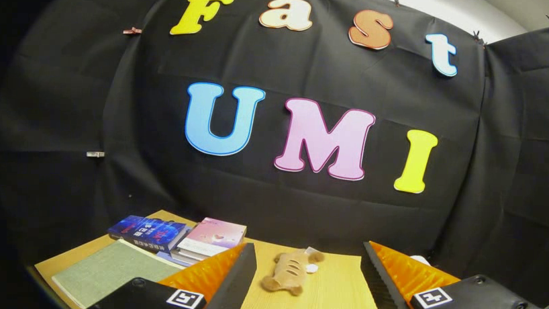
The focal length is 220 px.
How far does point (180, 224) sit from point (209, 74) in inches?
27.17

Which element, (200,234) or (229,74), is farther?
(229,74)

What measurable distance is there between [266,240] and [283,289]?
0.360m

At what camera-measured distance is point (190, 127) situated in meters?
0.895

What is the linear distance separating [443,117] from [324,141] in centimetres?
57.5

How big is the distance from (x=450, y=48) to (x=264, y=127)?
1.062m

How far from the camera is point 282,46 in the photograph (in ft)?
2.691

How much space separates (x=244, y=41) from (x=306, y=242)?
1.010 m

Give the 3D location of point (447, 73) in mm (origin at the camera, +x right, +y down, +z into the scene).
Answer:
(812, -463, 749)

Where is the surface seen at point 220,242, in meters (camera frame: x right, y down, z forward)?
(-0.170, 0.294, 0.592)

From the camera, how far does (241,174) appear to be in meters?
0.866

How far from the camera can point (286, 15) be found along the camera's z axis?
32.20 inches

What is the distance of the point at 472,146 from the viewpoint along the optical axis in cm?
74.3

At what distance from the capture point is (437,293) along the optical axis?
2.02 inches

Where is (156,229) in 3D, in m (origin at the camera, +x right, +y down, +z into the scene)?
(-0.413, 0.281, 0.629)

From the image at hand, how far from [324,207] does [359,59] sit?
0.715 meters

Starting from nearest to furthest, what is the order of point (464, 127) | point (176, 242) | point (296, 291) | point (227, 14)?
point (296, 291) < point (176, 242) < point (464, 127) < point (227, 14)

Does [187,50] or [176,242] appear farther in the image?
[187,50]

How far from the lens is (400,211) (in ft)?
2.603

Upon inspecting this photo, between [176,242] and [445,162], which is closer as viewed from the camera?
[176,242]

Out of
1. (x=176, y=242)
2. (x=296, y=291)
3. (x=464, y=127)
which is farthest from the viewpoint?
(x=464, y=127)

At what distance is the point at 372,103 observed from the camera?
0.794 meters

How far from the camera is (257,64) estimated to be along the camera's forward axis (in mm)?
838
